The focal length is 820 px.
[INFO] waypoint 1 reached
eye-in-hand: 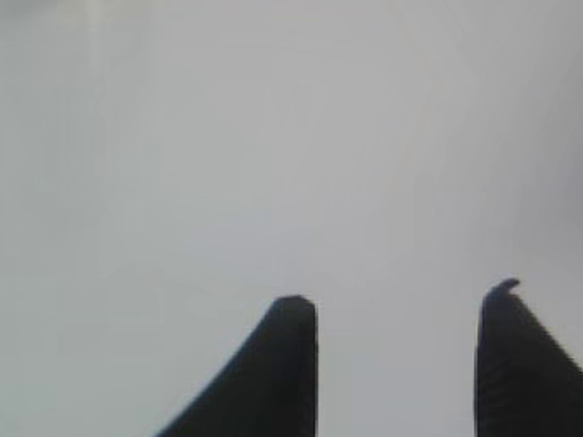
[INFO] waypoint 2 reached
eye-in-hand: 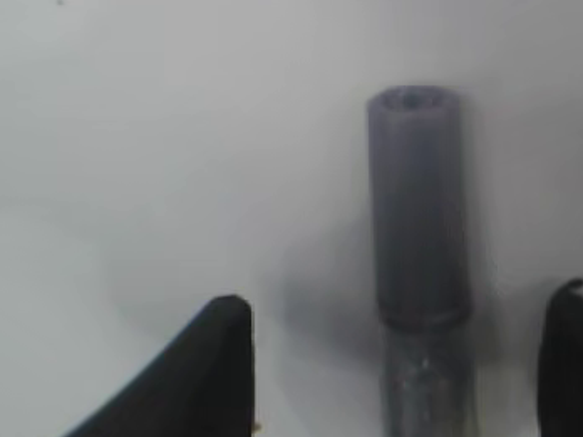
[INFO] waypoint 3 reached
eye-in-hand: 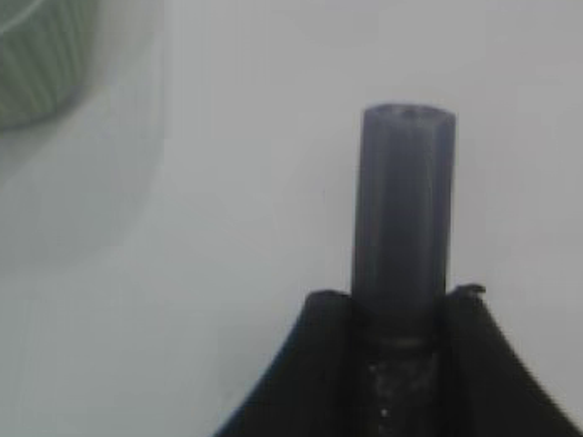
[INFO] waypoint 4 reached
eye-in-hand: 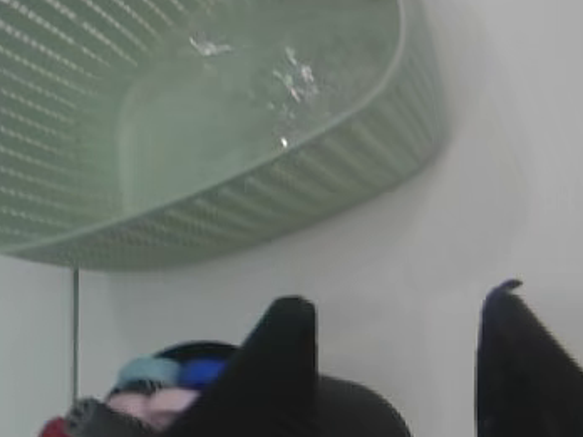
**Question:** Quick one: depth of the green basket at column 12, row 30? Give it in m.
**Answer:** 0.419

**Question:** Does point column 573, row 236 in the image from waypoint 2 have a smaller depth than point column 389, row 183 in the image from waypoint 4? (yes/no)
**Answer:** Yes

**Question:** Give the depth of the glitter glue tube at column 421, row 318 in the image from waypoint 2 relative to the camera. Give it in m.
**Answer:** 0.112

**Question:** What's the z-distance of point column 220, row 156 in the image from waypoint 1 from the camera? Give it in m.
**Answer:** 0.355

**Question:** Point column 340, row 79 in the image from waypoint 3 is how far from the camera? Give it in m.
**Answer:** 0.347

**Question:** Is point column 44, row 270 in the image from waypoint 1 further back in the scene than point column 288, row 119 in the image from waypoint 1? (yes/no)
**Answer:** Yes

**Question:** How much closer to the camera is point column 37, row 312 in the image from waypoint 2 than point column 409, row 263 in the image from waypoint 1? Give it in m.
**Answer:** 0.184

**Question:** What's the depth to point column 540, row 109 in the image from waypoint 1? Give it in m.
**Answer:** 0.301

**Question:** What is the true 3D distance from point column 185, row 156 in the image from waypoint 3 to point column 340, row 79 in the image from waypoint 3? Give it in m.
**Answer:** 0.072

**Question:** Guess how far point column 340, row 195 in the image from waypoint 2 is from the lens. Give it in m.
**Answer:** 0.120

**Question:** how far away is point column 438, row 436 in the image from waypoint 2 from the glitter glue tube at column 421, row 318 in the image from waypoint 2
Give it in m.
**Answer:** 0.020

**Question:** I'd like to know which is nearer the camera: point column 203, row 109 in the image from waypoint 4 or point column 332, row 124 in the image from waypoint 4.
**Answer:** point column 332, row 124 in the image from waypoint 4

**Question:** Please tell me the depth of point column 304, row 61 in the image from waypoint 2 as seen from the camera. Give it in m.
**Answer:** 0.113

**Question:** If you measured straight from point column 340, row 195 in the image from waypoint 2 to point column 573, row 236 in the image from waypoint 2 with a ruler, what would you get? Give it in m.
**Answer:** 0.034

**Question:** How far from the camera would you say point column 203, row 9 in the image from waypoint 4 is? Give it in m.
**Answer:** 0.441

